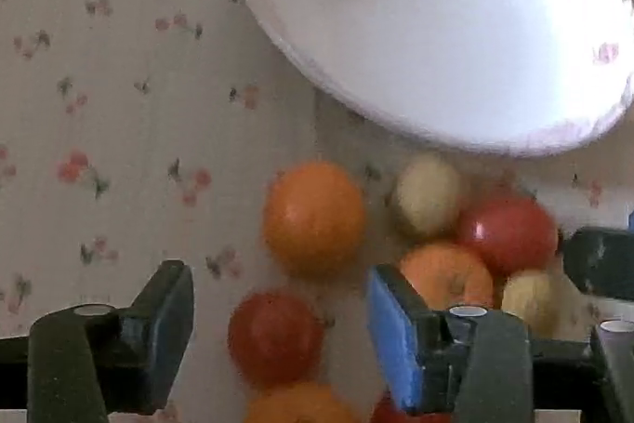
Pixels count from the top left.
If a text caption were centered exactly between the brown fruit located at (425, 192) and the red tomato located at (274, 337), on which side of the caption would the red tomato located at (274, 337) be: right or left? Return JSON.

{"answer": "left"}

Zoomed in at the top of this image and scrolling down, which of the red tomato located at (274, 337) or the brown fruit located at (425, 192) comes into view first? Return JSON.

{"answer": "the brown fruit"}

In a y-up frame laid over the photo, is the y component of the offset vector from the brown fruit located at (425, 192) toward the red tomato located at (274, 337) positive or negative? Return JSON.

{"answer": "negative"}

